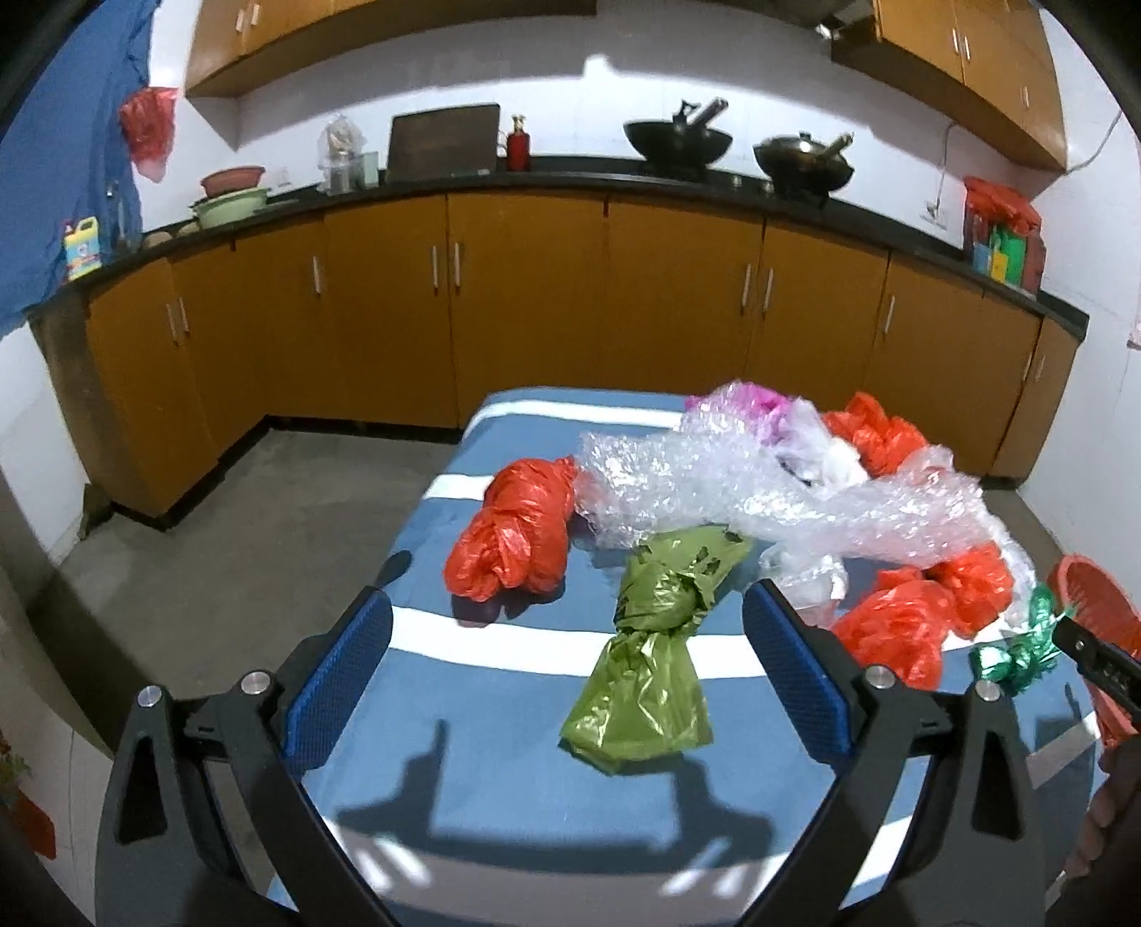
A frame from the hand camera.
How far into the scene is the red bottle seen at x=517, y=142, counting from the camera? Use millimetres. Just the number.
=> 1174
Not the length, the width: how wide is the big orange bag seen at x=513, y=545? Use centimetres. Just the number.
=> 5.3
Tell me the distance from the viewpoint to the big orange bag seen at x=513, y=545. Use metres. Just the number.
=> 0.219
